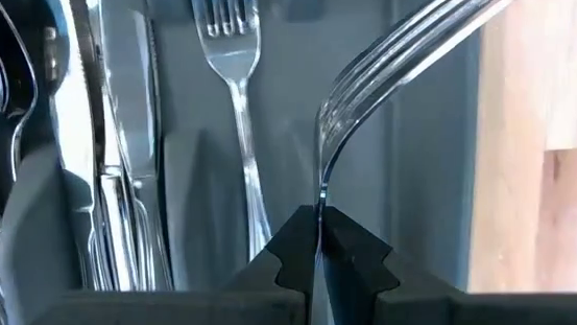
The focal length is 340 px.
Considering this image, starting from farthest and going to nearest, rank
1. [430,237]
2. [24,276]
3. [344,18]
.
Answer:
[430,237] > [344,18] > [24,276]

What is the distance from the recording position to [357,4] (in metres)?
0.16

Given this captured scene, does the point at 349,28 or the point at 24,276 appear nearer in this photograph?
the point at 24,276

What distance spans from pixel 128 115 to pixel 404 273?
126 millimetres

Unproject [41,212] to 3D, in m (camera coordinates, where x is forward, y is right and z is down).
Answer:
(0.129, -0.095, 0.019)

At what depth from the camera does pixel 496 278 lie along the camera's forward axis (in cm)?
20.5

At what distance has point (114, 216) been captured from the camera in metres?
0.14

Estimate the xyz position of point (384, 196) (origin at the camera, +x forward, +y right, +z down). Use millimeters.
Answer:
(179, 51, 18)

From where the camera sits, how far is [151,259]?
0.15 m

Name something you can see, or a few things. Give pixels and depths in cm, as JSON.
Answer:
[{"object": "tines", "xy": [445, 16], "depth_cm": 8.9}, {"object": "silver fork", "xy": [413, 42], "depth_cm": 9.1}]

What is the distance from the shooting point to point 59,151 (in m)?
0.14

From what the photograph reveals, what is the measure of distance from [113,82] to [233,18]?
5.8cm

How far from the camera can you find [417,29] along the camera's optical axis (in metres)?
0.09

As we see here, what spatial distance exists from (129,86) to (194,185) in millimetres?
50

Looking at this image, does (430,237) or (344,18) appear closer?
(344,18)

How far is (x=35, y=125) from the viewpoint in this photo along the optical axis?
0.446 ft

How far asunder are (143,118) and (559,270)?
0.26 m

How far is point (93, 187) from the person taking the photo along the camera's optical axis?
0.14m
